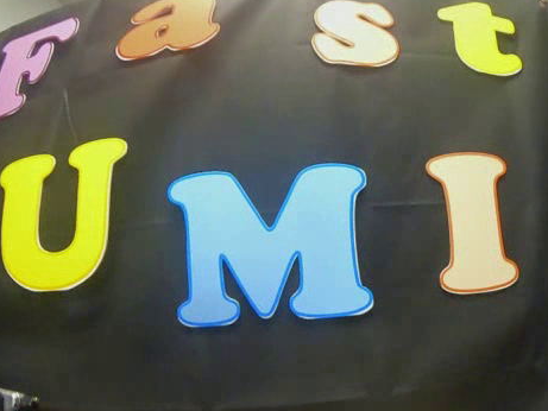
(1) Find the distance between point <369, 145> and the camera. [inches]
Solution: 27.7 inches.
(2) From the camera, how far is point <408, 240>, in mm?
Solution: 658 millimetres.
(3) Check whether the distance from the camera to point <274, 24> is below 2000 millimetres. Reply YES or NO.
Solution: YES.
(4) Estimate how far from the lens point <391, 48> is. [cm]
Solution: 77.5 centimetres.
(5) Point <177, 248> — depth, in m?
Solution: 0.661 metres.
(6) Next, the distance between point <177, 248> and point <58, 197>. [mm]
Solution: 291 millimetres.
